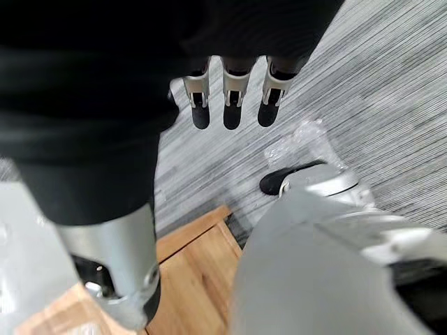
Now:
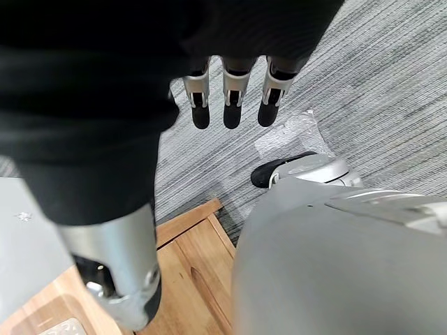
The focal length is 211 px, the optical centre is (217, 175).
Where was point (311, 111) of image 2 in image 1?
[320, 120]
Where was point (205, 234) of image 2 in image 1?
[215, 241]
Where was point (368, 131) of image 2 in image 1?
[378, 141]
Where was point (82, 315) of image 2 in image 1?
[100, 320]
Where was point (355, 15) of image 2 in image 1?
[363, 29]
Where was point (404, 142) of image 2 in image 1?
[415, 152]
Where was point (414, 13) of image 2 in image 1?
[423, 25]
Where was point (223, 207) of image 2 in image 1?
[232, 214]
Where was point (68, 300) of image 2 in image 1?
[87, 306]
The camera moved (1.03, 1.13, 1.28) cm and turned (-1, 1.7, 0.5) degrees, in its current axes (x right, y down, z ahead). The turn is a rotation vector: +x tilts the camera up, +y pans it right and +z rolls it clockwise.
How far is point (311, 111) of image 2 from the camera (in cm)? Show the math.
Same point in image 1: (320, 120)
Lens distortion: small
Without the rotation = (320, 120) rotated by (1, -1.7, -0.5) degrees = (312, 116)
Shift in y = 116 - 111 = 5 px, too small to triangulate
Depth by eye: about 57.8 cm
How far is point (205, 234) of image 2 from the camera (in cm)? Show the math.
Same point in image 1: (215, 241)
Lens distortion: small
Without the rotation = (215, 241) rotated by (1, -1.7, -0.5) degrees = (209, 237)
Shift in x = 209 - 205 = 4 px, too small to triangulate
Depth by eye: about 53.8 cm
